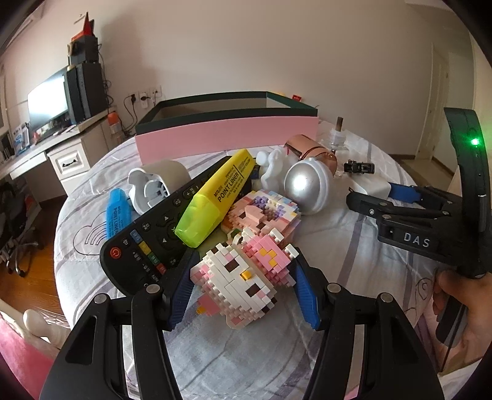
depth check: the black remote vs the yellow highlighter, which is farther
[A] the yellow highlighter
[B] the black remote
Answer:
A
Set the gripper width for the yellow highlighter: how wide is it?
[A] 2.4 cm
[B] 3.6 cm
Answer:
A
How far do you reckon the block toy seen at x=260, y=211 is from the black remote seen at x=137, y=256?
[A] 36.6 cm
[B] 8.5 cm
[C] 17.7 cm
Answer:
B
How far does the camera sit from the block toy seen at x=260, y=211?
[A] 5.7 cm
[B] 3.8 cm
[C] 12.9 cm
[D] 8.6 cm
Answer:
C
